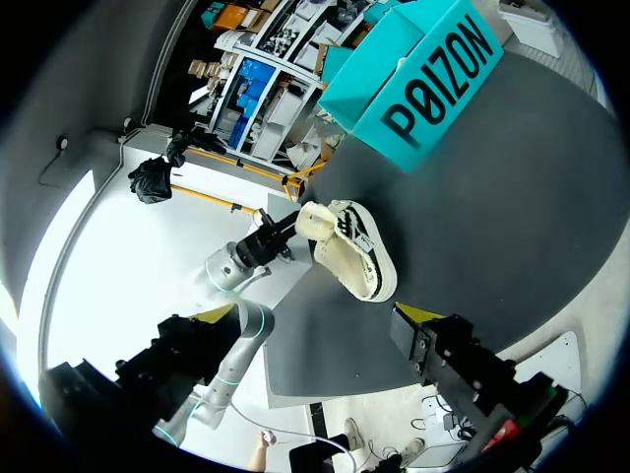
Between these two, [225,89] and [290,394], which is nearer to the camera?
[290,394]

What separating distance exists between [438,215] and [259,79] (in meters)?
2.186

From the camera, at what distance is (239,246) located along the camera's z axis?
426mm

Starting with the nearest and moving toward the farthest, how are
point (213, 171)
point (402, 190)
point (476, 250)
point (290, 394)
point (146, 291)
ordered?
point (476, 250) → point (402, 190) → point (290, 394) → point (146, 291) → point (213, 171)

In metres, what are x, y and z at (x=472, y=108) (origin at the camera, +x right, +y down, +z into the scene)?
(0.284, -0.231, 0.246)

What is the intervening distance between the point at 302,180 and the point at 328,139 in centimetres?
64.0

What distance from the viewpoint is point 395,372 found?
0.274m

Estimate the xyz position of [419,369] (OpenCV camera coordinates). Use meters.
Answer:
(0.044, 0.057, 0.066)

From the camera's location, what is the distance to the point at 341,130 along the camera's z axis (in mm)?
1733

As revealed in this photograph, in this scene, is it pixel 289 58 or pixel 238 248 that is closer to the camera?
pixel 238 248

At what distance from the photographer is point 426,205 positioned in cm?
32.0

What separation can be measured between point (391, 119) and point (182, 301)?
1810 mm

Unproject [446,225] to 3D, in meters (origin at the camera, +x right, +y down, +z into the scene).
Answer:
(0.202, -0.015, 0.278)

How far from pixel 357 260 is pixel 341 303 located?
121mm

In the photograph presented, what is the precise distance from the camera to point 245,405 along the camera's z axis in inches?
44.55

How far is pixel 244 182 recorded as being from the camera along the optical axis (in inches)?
87.41

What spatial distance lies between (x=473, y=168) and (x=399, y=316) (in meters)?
0.294

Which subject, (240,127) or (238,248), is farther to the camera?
(240,127)

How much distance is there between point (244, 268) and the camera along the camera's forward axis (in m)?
0.429

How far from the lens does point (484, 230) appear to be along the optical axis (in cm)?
21.9

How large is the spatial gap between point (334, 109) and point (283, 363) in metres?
0.803

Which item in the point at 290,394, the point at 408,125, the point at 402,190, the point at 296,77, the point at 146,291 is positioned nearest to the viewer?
the point at 408,125

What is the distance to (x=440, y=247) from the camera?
11.04 inches
